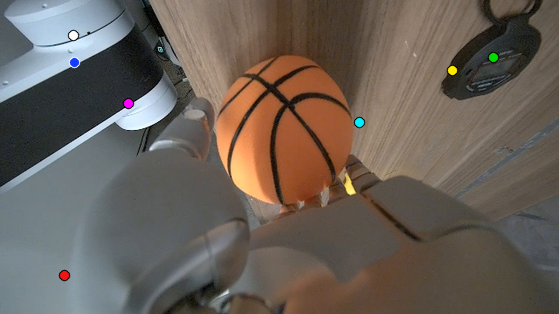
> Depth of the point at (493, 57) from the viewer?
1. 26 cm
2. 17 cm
2. 17 cm
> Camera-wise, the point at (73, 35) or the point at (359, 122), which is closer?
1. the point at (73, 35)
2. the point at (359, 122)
2. the point at (359, 122)
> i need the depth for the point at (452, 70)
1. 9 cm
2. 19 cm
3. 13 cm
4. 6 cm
2. 19 cm
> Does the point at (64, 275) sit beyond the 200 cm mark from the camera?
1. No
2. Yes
1. No
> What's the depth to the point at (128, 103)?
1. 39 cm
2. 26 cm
1. 39 cm
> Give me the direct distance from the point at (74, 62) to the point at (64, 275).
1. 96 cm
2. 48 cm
1. 96 cm
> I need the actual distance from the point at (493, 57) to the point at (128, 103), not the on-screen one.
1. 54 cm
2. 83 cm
1. 54 cm
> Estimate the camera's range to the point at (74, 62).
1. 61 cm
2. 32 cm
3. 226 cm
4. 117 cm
2. 32 cm
